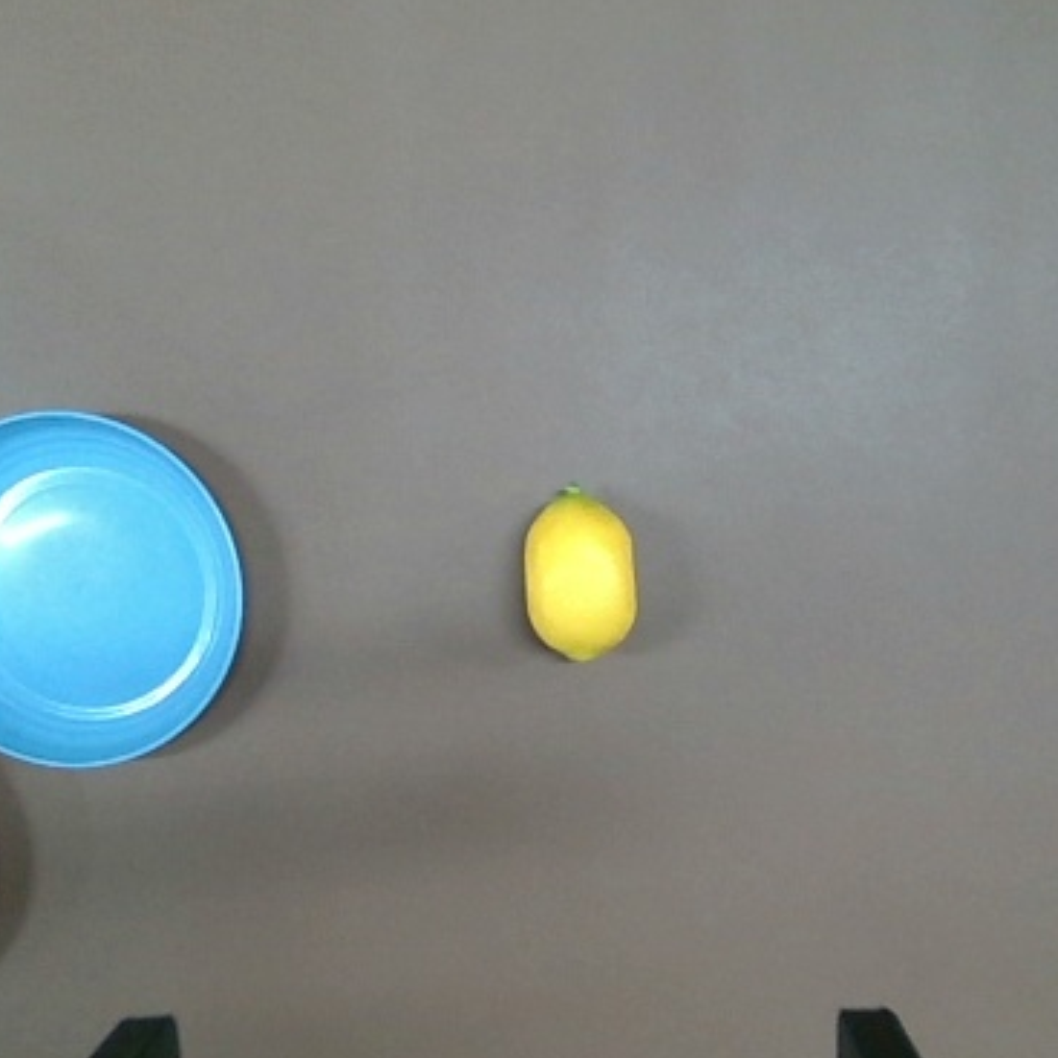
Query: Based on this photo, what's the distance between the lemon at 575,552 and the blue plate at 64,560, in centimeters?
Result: Straight line: 29.3 cm.
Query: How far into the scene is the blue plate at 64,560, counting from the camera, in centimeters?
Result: 62.6 cm.
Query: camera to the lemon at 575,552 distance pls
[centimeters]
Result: Close to 57.3 cm.
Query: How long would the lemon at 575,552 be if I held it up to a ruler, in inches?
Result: Around 3.6 in, longest side.
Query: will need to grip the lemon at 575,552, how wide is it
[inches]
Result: 2.2 in wide.
